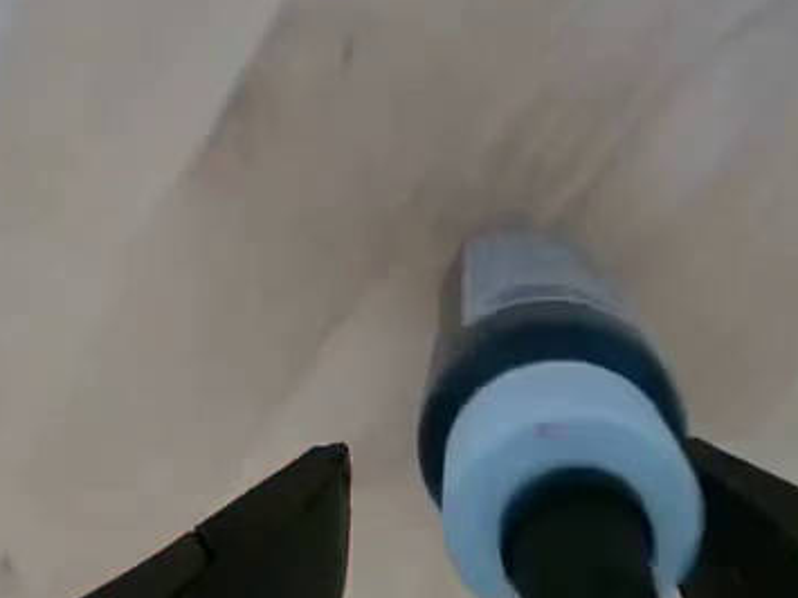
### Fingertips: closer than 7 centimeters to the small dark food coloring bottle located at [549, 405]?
yes

